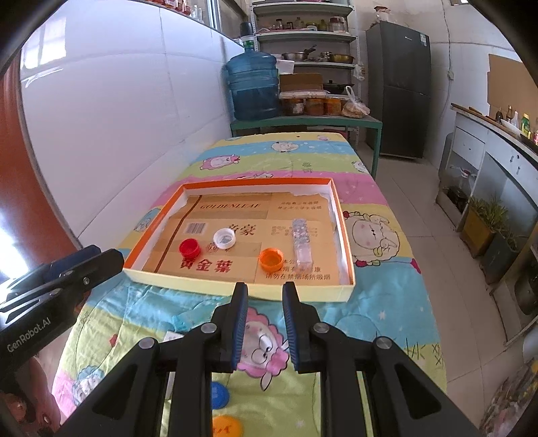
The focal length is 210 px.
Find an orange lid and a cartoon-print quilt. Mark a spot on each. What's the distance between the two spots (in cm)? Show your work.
Orange lid: at (271, 258), depth ≈ 26.7 cm
Cartoon-print quilt: at (273, 401), depth ≈ 14.3 cm
Difference in the image plane ≈ 12.1 cm
Depth difference = 26.7 − 14.3 = 12.4 cm
Total distance = √(difference in the image plane² + depth difference²) = √(12.1² + 12.4²) = 17.3 cm
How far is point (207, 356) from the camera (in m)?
0.064
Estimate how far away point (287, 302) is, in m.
0.098
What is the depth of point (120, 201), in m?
0.339
